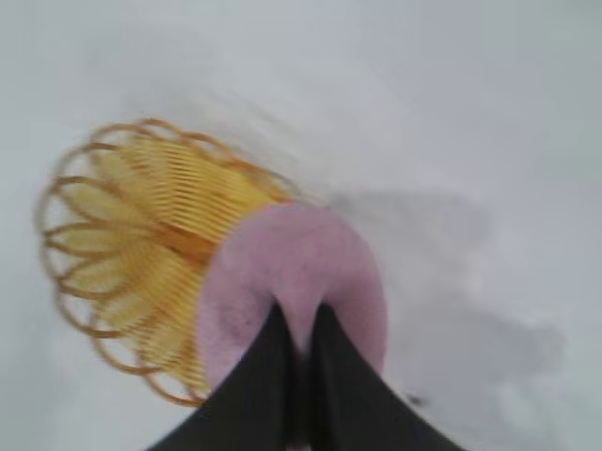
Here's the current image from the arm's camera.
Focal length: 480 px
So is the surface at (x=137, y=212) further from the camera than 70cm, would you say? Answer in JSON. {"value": false}
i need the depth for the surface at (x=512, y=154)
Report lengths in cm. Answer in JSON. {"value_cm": 26.6}
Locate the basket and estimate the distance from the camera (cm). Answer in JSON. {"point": [141, 272], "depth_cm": 30.2}
